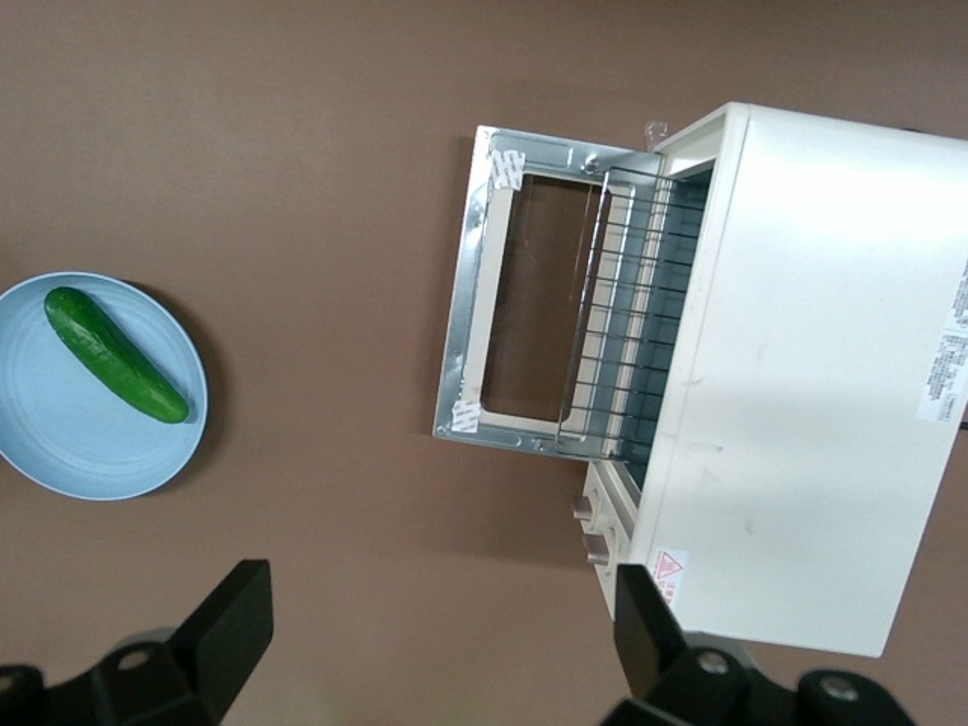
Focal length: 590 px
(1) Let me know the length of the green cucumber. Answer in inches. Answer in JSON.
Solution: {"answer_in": 6.2}
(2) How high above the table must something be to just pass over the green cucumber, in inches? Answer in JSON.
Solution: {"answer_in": 1.7}
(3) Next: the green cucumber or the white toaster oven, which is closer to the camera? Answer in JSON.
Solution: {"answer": "white toaster oven"}
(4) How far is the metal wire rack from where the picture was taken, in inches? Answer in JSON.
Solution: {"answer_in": 20.4}
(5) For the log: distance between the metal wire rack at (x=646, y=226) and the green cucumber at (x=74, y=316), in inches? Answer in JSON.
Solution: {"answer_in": 20.6}
